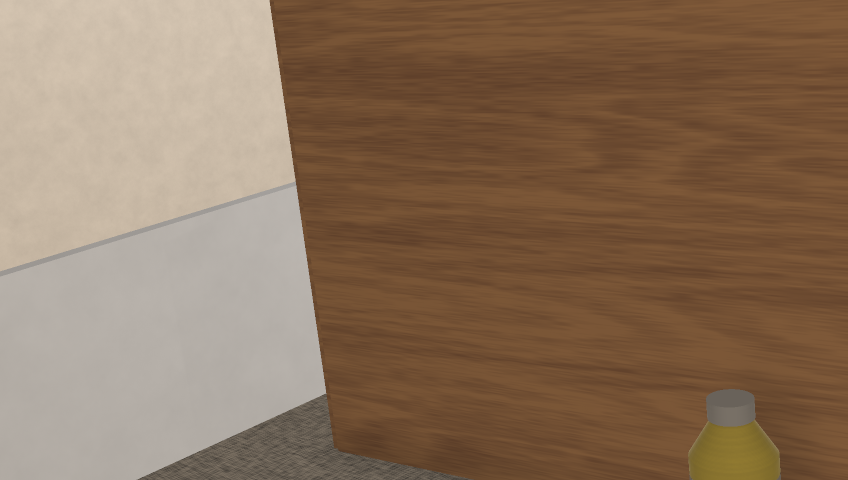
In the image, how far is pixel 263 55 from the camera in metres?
4.089

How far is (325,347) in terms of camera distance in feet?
3.635

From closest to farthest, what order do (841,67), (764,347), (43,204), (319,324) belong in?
(841,67) < (764,347) < (319,324) < (43,204)

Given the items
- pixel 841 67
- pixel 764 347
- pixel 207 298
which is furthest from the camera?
pixel 207 298

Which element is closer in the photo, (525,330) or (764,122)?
(764,122)

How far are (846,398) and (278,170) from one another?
343.9cm

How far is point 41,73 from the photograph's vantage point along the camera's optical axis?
3682 mm

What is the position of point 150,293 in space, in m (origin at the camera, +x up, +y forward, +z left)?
(-0.059, 1.430, 0.299)

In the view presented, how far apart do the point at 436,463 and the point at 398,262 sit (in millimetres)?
172

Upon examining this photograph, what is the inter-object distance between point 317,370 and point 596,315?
735mm

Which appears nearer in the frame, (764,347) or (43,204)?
(764,347)

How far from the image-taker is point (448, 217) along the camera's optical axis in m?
0.990

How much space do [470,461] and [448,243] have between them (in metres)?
0.182

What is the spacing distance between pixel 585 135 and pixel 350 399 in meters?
0.342

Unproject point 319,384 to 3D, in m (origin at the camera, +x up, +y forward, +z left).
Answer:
(-0.179, 1.620, 0.130)

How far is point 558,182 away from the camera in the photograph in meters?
0.922

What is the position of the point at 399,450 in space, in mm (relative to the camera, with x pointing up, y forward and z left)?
(-176, 1089, 20)

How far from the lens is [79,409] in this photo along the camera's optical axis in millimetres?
1382

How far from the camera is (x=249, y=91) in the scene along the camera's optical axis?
13.378 feet

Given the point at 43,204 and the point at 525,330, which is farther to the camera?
the point at 43,204

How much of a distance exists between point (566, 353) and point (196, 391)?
64.8 cm

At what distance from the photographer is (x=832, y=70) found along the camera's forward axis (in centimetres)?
78.3

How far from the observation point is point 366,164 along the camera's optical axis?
1024mm
